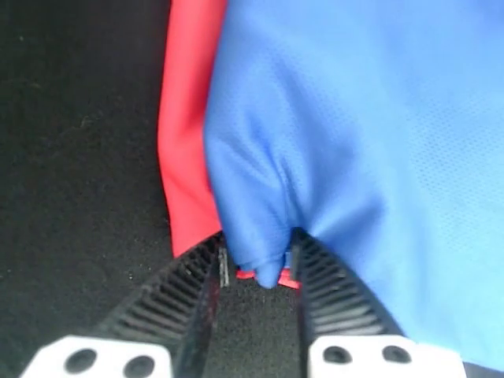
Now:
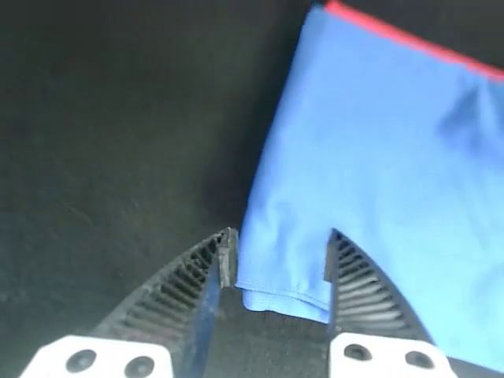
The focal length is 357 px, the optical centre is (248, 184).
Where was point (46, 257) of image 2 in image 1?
out of view
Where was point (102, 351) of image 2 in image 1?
on the gripper
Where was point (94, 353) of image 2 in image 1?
on the gripper
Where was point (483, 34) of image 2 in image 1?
out of view
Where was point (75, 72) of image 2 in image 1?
out of view
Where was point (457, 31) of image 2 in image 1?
out of view
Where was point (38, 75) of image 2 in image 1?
out of view
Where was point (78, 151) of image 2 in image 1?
out of view
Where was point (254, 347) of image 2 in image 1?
out of view
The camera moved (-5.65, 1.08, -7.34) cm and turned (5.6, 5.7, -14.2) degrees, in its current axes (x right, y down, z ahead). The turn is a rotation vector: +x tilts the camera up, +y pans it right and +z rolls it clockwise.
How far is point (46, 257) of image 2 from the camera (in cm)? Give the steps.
In image 1: out of view, so can't triangulate
Depth ≈ 21.5 cm
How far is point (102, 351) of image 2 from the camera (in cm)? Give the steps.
In image 1: it moves with the camera, so can't triangulate
Depth ≈ 7.4 cm
